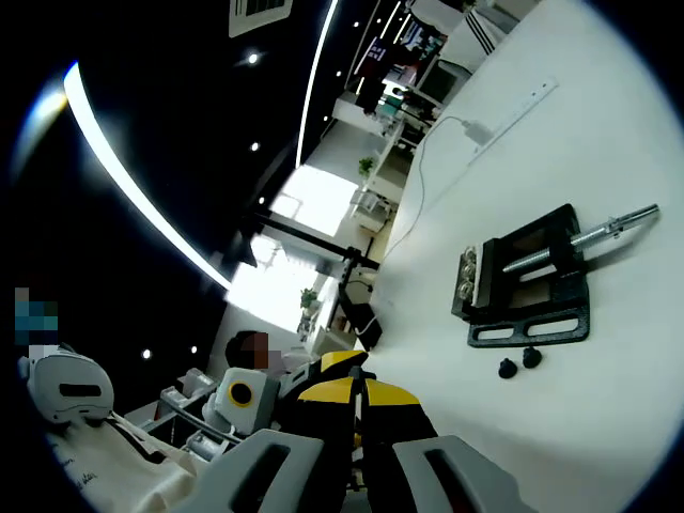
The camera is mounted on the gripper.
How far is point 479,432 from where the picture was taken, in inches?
Approx. 6.1 in
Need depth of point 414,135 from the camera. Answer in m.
Approx. 3.119 m
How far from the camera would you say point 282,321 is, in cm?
Approx. 406.9 cm
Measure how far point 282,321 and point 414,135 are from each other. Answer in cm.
Approx. 403.3 cm
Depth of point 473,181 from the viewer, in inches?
Approx. 14.8 in
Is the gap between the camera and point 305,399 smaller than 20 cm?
Yes
